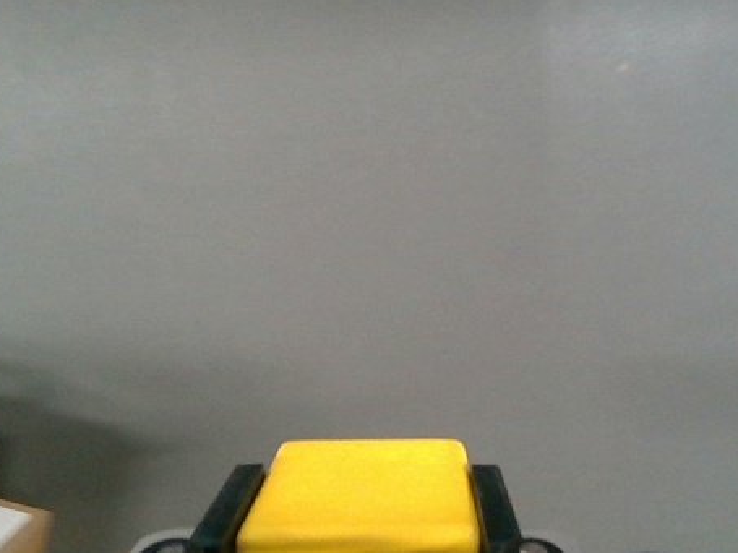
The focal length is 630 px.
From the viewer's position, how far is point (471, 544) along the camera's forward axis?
11.7 centimetres

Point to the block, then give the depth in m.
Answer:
(351, 534), 0.120 m

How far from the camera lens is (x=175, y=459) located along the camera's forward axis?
1.913ft

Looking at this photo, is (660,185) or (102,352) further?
(102,352)

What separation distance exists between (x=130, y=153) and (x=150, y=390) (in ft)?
0.69

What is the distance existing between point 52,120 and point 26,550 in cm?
38.1

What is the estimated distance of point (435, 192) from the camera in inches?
20.87

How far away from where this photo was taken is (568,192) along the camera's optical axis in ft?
1.73

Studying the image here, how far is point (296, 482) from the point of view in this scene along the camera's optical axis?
143 millimetres

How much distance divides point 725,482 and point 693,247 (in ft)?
0.75

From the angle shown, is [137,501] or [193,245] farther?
[137,501]

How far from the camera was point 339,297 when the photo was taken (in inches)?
21.64

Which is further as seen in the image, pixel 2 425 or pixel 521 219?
pixel 2 425

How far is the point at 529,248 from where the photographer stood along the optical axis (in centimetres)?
53.6

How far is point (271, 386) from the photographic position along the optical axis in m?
0.57

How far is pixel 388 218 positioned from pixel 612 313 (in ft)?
0.70

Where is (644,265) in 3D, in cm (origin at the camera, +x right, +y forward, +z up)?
(24.0, 53.5, 1.0)

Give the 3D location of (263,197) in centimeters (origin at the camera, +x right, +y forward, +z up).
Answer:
(-8.9, 53.7, 6.7)
